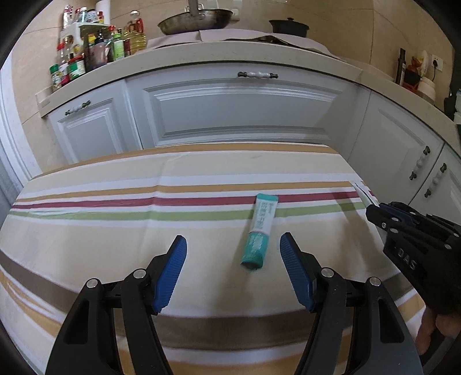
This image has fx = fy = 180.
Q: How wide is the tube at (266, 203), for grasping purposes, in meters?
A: 0.017 meters
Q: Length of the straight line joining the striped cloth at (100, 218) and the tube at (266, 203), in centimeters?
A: 19.4 centimeters
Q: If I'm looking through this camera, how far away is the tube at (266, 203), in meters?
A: 0.182 meters
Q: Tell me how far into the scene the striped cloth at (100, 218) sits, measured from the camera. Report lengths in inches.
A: 6.5 inches
